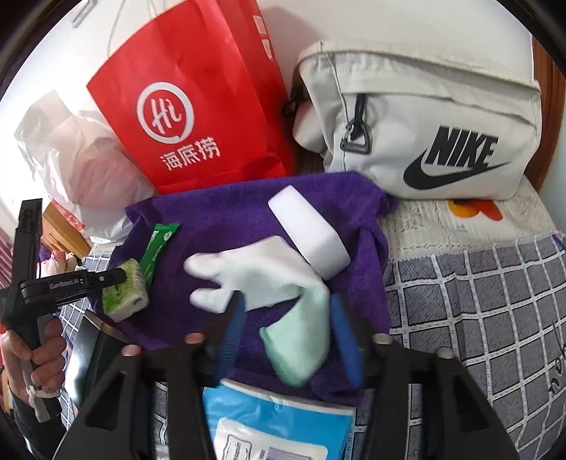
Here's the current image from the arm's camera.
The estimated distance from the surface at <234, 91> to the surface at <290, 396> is 25.3 cm.
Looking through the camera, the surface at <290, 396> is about 9.8 cm away.
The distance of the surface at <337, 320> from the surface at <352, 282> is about 6.4 cm.
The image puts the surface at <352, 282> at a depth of 15.7 cm.
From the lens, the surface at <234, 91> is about 18.6 cm away.
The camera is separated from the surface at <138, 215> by 30.4 cm.
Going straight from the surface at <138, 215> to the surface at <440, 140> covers 41.7 cm.
